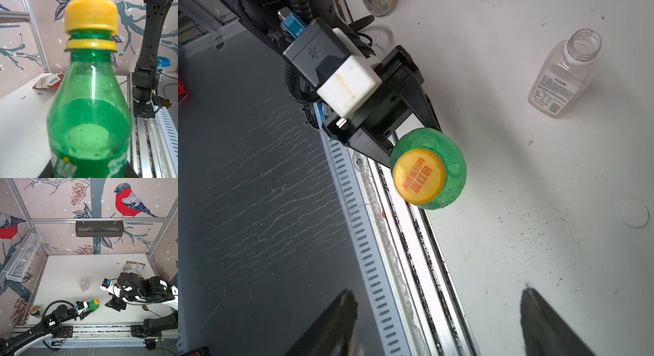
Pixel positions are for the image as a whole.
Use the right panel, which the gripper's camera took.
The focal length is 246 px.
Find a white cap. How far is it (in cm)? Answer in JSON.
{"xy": [634, 213], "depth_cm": 38.9}
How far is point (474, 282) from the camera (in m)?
0.402
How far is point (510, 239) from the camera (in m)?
0.408
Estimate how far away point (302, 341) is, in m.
0.068
